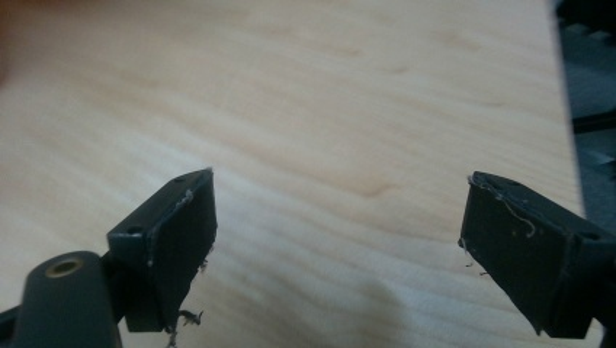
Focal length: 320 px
Prompt: I'd like the distance from the camera to the point at (531,36).
Response: Around 26.9 centimeters.

Prompt: The point at (398,234): more than 30 centimeters from the lens or not? Answer yes or no.
Response: No.

Prompt: How far from the point at (533,154) is the point at (471,287)?
Response: Around 10.1 centimeters.

Prompt: Check if the point at (377,187) is closer to camera than the point at (471,287). Answer yes or no.
Response: No.

Prompt: Who's closer to the camera, the point at (533,154) or the point at (359,280)?
Response: The point at (359,280).

Prompt: What depth would a depth sensor at the camera report for the point at (343,21)?
Response: Around 24.0 centimeters.

